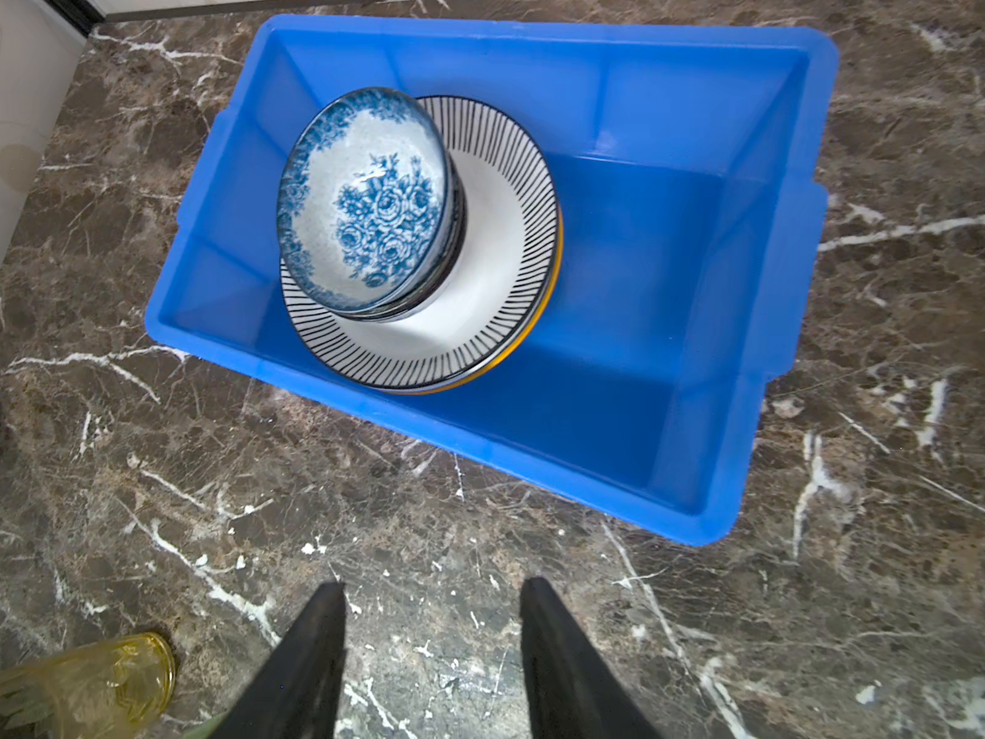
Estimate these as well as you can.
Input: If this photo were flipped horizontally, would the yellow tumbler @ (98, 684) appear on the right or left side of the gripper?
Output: right
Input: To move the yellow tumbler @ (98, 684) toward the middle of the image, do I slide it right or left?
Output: right
